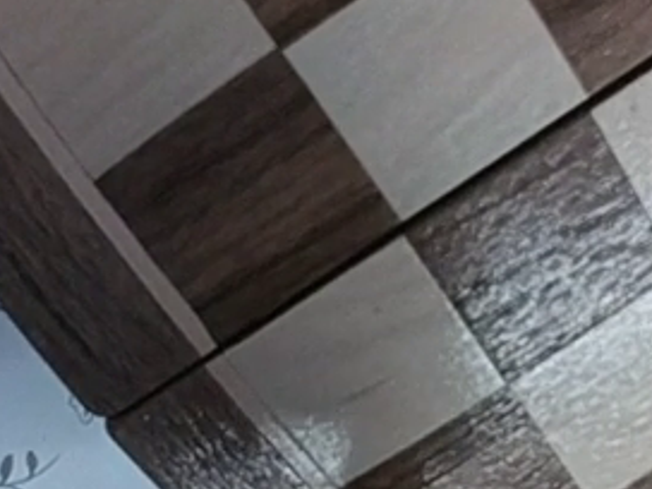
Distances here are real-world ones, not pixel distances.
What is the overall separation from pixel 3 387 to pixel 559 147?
10.7 centimetres

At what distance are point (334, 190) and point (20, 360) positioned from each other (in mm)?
73

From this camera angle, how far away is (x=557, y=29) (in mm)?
102

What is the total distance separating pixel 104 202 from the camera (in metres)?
0.108

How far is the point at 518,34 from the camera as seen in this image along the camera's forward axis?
10.2 cm

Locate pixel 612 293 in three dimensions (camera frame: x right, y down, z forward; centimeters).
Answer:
(4.2, 0.7, 11.4)

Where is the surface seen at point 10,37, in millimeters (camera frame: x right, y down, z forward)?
(-42, -27, 101)

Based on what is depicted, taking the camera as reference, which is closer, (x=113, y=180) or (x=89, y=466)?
(x=113, y=180)

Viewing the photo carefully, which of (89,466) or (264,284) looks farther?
(89,466)

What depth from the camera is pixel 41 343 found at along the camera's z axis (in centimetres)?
11.4

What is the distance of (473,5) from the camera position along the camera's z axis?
10.1cm

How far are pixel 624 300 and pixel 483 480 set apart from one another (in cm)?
3.6

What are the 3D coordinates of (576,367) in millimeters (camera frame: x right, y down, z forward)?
(37, 18, 117)

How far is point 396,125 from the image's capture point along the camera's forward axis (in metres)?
0.106

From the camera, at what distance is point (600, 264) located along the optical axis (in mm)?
112

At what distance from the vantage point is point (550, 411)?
0.391 ft

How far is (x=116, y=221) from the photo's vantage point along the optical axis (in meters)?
0.109
